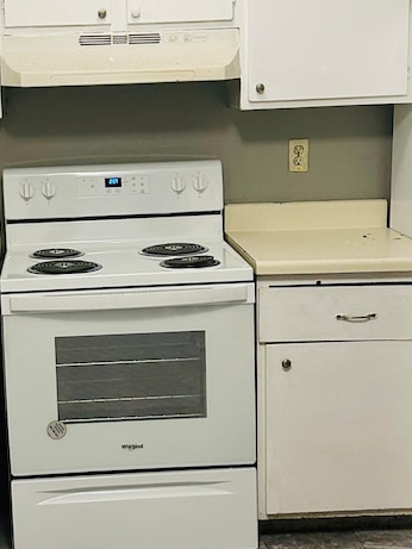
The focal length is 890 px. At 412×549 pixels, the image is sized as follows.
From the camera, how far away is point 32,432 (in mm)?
2742

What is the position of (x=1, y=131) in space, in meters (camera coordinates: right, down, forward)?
(-0.74, -0.52, 3.14)

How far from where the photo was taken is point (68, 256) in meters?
2.98

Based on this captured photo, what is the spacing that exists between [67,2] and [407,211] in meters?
1.38

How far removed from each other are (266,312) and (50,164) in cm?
98

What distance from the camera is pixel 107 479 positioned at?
9.17 feet

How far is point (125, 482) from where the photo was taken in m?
2.81

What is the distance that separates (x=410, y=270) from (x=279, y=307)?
0.43 m

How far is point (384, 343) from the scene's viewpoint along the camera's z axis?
9.43 feet

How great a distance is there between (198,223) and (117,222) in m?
0.29

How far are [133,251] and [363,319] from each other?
80cm

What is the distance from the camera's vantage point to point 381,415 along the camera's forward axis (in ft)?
9.58

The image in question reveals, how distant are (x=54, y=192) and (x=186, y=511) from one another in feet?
3.80

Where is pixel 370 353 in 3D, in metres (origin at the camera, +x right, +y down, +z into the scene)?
(0.52, 0.25, 2.87)

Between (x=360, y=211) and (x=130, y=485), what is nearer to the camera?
(x=130, y=485)

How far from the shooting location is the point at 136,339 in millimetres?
2751

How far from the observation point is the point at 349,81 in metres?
2.93

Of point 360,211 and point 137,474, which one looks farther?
point 360,211

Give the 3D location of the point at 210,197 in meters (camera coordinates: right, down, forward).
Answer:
(0.01, -0.28, 3.18)

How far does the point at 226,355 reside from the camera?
9.12ft
